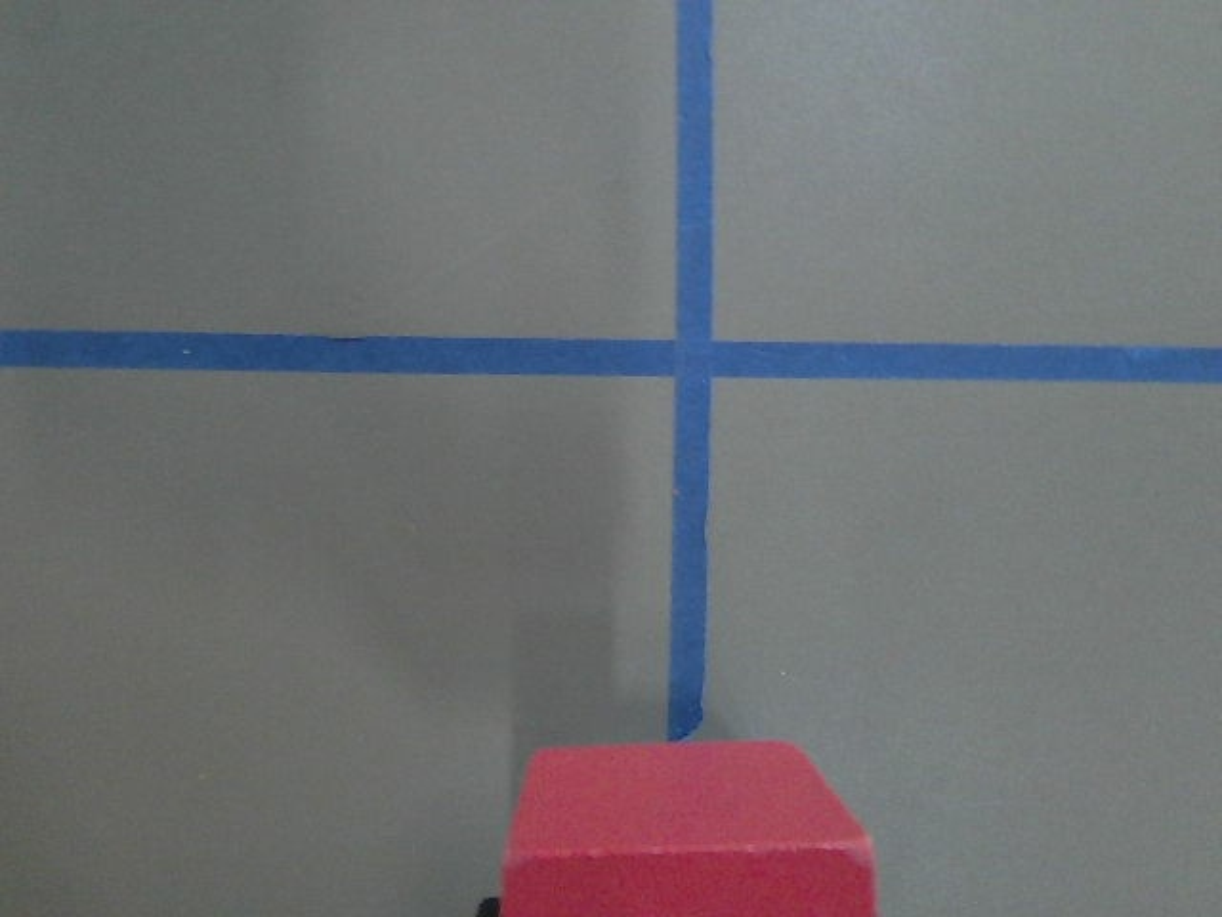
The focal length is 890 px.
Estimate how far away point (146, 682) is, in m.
0.238
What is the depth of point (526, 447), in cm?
24.1
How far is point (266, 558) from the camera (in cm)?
23.9
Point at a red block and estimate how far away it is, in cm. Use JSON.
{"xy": [697, 830], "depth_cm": 13.9}
